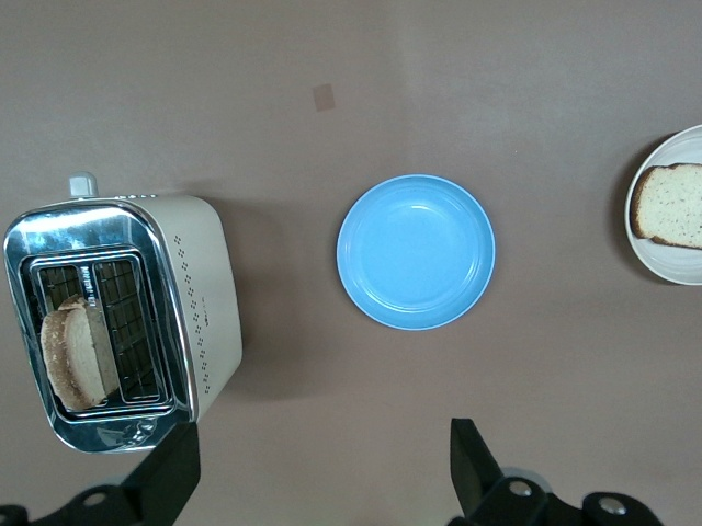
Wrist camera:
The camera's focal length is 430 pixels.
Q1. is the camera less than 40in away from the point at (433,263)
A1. yes

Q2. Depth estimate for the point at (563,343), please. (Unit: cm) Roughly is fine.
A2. approximately 58cm

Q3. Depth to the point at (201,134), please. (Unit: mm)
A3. approximately 536mm

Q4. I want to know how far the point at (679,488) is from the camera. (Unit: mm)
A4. approximately 612mm

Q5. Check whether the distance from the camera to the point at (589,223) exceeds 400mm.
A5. yes

